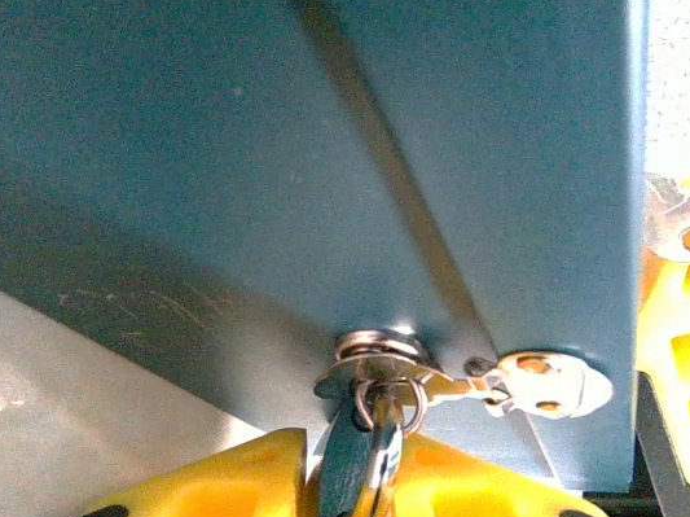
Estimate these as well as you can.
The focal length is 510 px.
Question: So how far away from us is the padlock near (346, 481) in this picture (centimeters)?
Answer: 7.2 cm

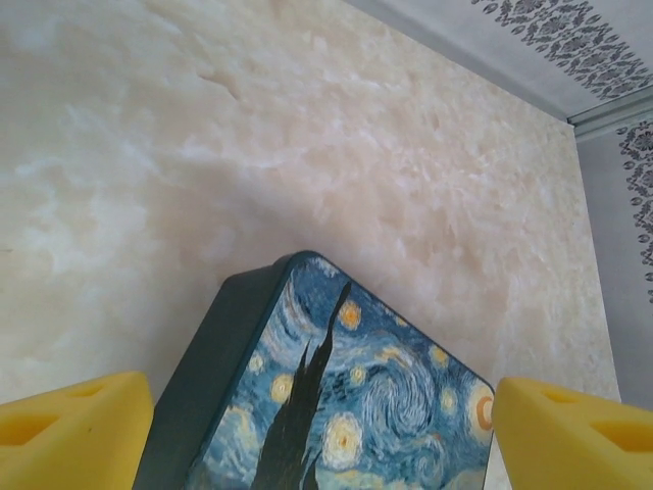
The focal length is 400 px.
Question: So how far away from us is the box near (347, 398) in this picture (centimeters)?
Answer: 18.1 cm

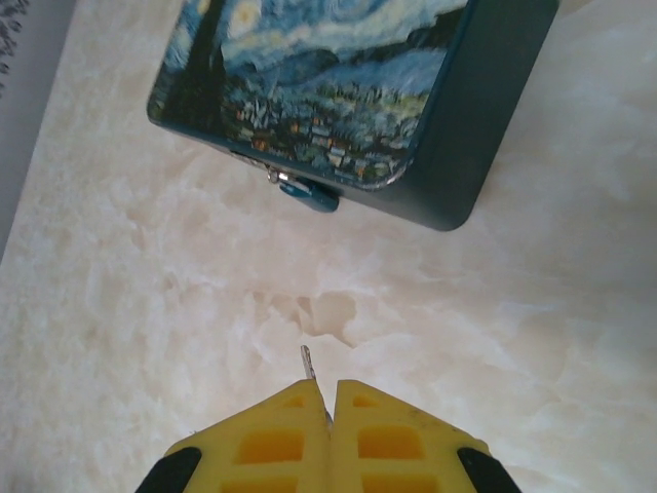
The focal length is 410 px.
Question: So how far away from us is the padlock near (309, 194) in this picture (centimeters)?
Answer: 21.2 cm

